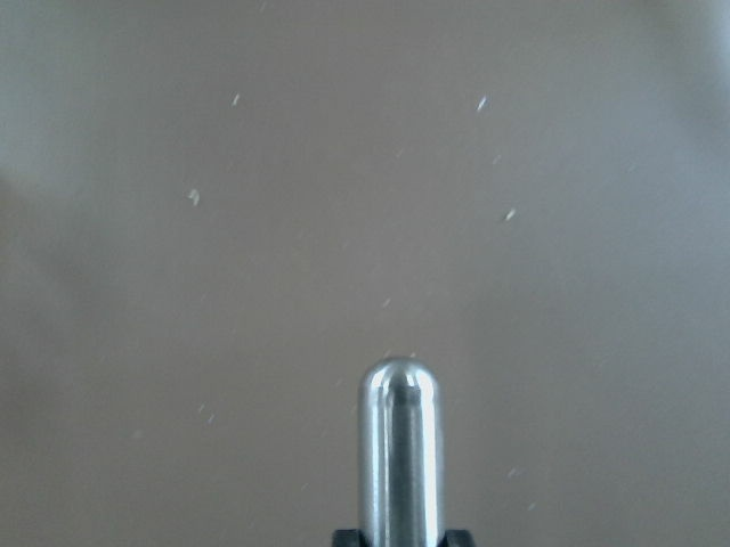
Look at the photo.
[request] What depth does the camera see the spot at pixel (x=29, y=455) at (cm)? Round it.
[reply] The spot at pixel (x=29, y=455) sits about 25cm away.
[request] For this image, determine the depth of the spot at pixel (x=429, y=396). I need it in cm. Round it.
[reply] Looks like 18cm.
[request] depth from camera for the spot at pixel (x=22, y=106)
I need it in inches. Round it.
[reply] Roughly 12in from the viewpoint.
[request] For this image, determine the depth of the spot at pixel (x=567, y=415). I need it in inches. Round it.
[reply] I'd estimate 11in.
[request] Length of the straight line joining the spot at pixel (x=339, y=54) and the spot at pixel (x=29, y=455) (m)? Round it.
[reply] About 0.28m.
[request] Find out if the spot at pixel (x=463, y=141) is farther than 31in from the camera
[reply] No
